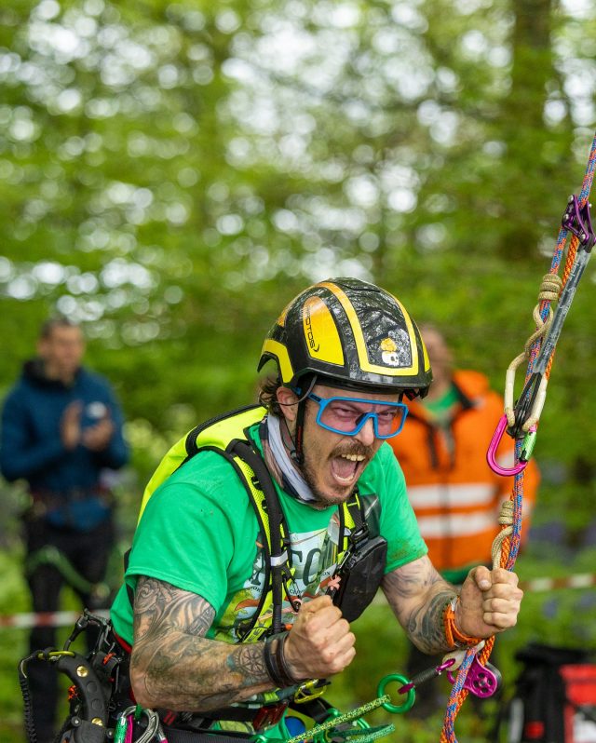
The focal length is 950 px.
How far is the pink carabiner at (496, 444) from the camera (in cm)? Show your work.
Opposite edges: (499, 421), (522, 472)
Physical size ~ 15.6 cm
Apparent size = sqrt((522 - 499)**2 + (472 - 421)**2) = 56 px
Depth = focal length * physical size / apparent size = 950 * 15.6 / 56 = 264.6 cm
